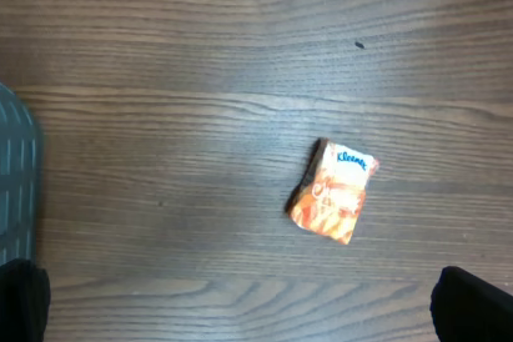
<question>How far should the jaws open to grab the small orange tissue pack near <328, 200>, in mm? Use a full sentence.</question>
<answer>The small orange tissue pack near <328, 200> is roughly 49 mm across.</answer>
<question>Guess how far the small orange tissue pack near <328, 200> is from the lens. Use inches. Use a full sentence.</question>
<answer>The distance between the lens and the small orange tissue pack near <328, 200> is 12.7 in.</answer>
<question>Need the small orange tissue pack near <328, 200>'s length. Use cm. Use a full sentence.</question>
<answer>Physically, the small orange tissue pack near <328, 200> is about 7.2 cm in length.</answer>
